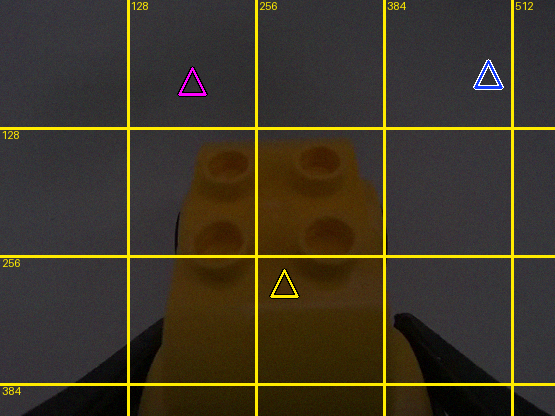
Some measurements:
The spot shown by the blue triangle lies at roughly 196 millimetres from the camera.
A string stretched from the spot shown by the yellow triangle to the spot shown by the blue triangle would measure 207 millimetres.
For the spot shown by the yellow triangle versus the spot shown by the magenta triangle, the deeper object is the spot shown by the magenta triangle.
